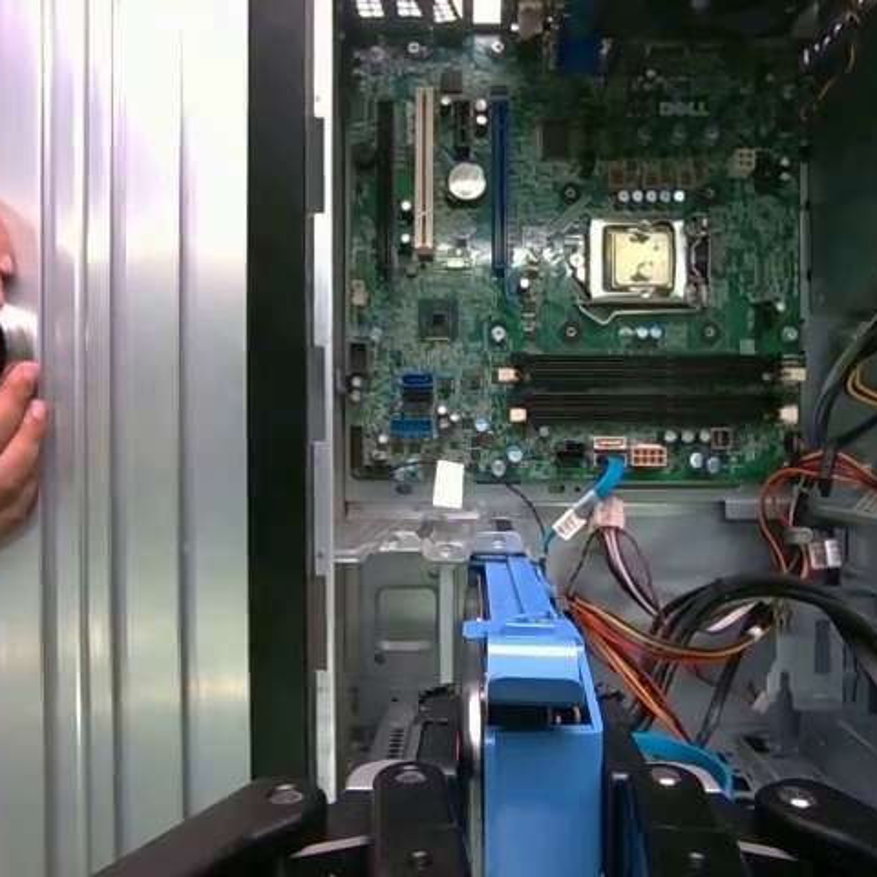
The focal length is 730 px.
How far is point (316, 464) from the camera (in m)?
0.240
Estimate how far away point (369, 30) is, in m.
0.385
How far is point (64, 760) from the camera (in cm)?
40.9
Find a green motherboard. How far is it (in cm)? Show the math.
Position in the image: (587, 274)
Edge pixels: (574, 77), (574, 479)
Apparent size = 479 - 77 = 402 px
Real size ≈ 21.8 cm
Distance from the camera = focal length * real size / apparent size = 730 * 21.8 / 402 = 39.6 cm
